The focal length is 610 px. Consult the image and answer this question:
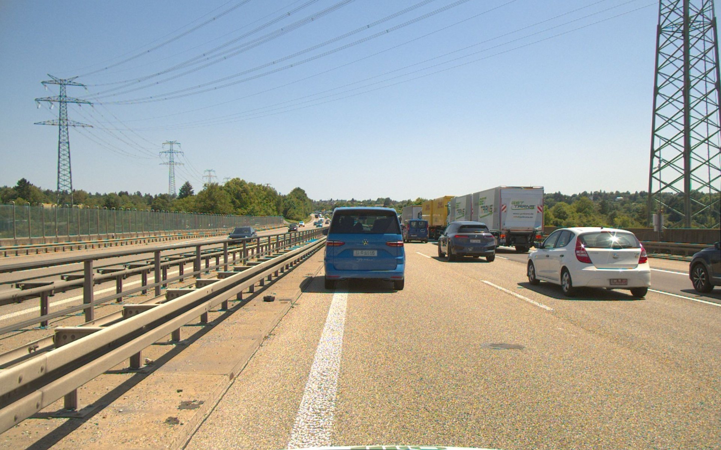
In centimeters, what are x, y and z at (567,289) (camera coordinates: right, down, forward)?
(452, 145, 1360)

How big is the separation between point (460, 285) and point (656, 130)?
71.8 m

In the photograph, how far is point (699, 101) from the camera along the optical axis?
76611mm

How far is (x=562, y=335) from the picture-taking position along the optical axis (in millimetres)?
8428

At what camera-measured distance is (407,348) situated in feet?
24.5

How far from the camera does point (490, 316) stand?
400 inches

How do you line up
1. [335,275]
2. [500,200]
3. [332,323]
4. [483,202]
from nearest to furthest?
[332,323] < [335,275] < [500,200] < [483,202]

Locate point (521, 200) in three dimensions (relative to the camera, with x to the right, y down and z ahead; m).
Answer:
(8.82, -1.16, 34.56)

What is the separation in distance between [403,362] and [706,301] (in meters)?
8.64

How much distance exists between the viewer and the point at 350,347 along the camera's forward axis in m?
7.42

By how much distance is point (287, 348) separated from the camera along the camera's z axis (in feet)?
24.2

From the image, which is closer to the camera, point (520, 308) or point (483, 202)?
point (520, 308)

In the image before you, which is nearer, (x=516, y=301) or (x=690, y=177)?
(x=516, y=301)

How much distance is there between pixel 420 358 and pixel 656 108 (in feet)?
262

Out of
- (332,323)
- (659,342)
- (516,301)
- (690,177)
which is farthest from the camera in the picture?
(690,177)

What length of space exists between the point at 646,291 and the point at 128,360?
11465 mm

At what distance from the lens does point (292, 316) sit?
32.6ft

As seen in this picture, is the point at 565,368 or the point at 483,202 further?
the point at 483,202

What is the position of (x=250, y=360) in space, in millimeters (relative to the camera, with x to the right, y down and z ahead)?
(-1293, 1474, 6749)

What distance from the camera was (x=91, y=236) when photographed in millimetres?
54470

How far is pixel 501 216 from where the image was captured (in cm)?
3449

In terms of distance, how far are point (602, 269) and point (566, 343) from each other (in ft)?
17.5

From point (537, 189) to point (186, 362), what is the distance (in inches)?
1213
